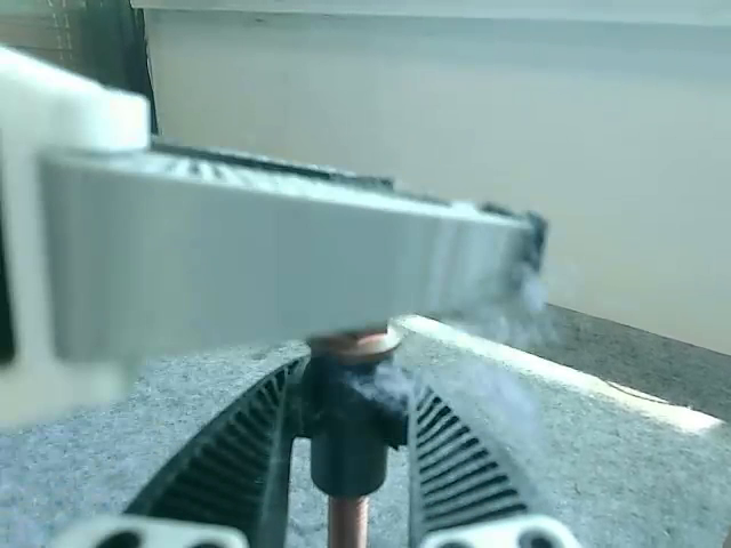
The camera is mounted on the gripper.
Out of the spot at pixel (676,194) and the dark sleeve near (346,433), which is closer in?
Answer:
The dark sleeve near (346,433).
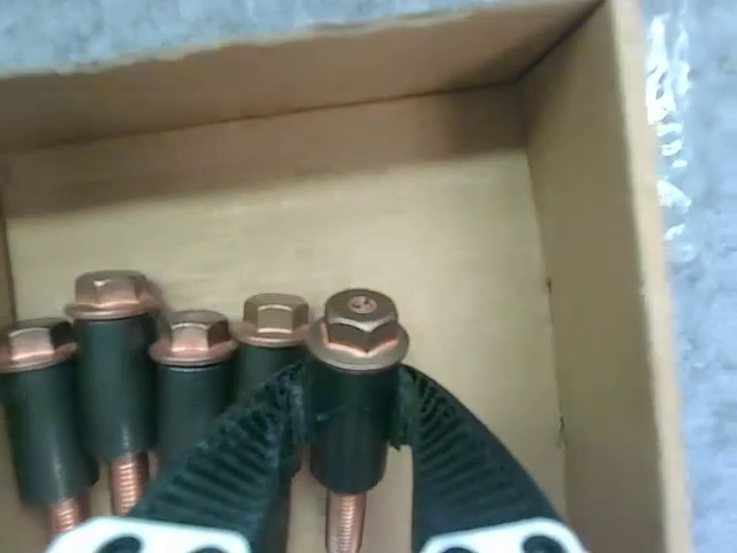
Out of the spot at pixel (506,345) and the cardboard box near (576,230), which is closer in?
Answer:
The cardboard box near (576,230).
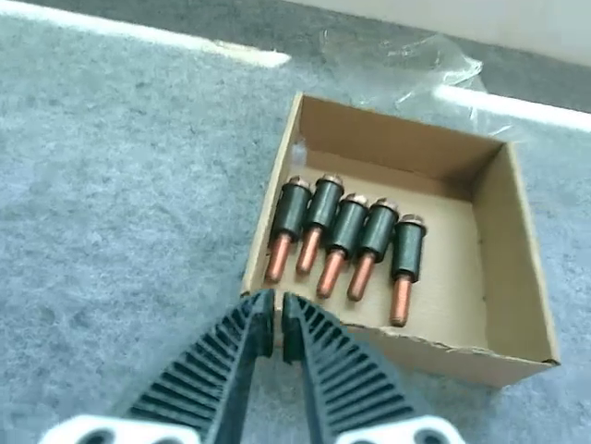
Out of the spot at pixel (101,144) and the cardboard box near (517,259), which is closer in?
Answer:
The cardboard box near (517,259).
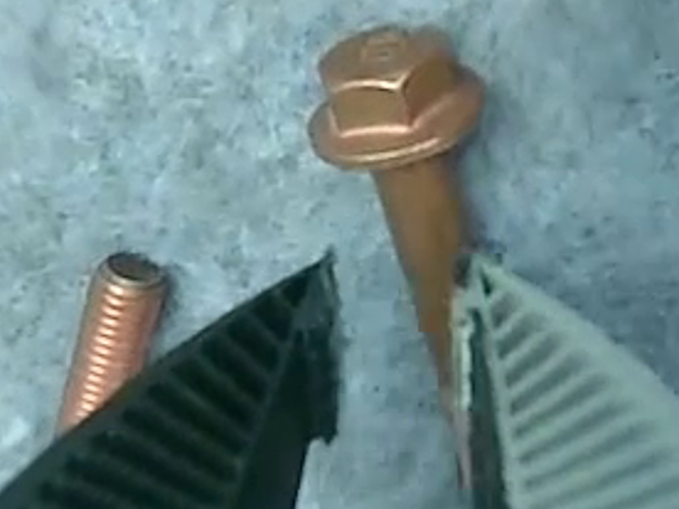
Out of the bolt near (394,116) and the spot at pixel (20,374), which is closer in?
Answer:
The bolt near (394,116).
